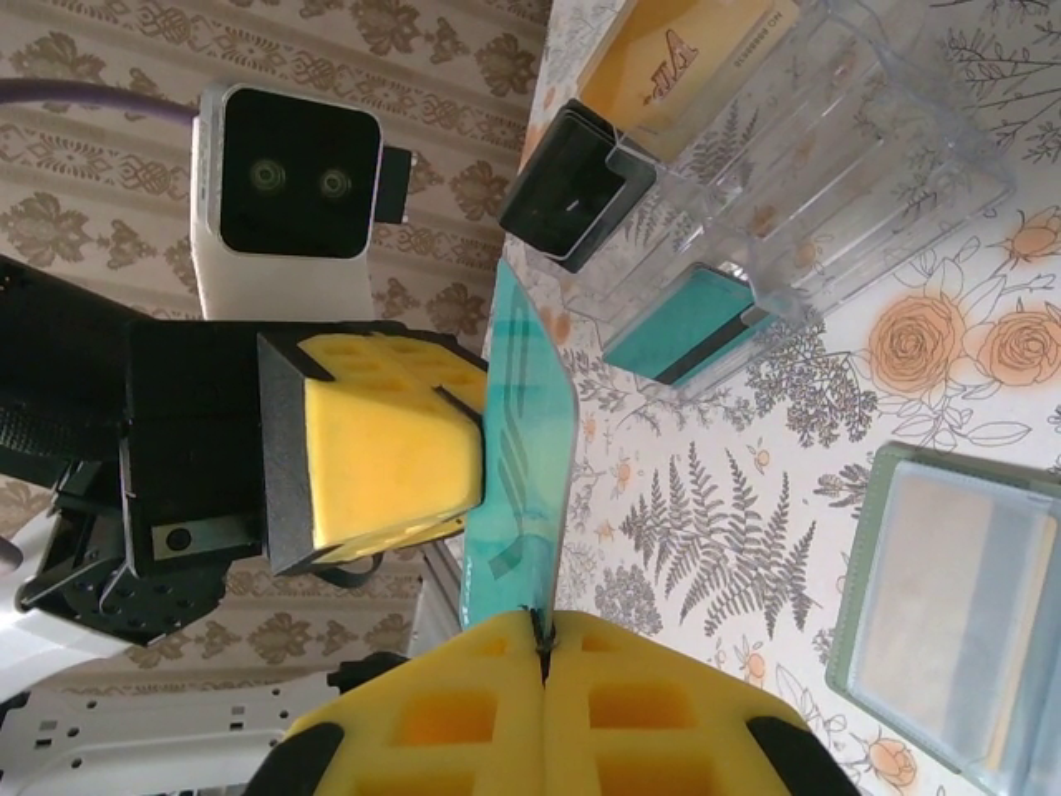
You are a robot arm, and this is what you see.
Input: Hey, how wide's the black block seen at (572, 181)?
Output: 5.6 cm
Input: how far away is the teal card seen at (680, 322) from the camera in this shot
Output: 33.3 cm
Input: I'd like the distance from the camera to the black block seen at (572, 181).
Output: 33.2 cm
